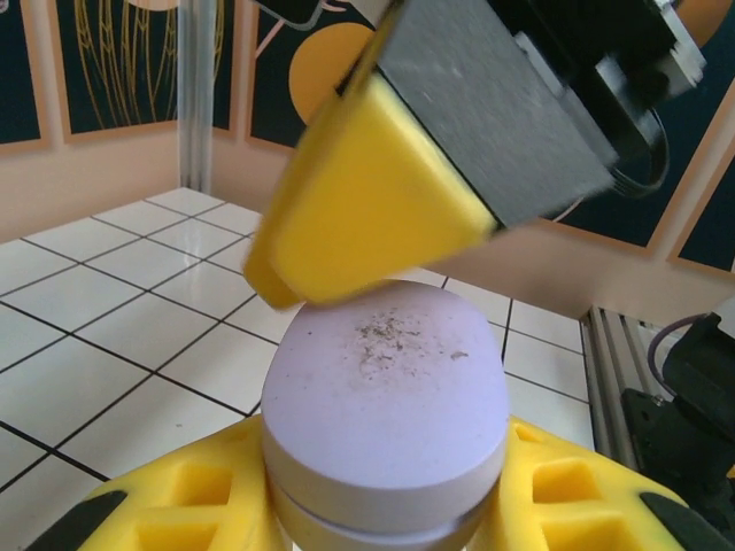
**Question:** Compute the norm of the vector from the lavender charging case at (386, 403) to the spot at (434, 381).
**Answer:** 0.8 centimetres.

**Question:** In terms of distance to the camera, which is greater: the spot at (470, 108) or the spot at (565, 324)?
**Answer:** The spot at (565, 324).

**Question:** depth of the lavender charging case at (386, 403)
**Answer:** 6.5 centimetres.

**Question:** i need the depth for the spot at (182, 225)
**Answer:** 68.0 centimetres.

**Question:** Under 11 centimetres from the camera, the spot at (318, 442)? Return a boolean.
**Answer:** True

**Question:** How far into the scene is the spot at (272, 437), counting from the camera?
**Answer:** 6.3 centimetres.

